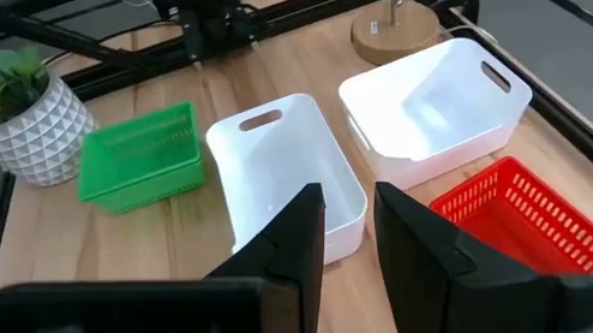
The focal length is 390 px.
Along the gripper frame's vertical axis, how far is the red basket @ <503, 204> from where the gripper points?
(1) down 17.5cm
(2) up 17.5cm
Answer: 1
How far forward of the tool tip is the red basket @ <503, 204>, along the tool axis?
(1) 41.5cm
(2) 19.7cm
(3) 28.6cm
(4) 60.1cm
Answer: 3
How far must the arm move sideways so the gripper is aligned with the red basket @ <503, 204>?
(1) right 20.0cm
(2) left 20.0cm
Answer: 1
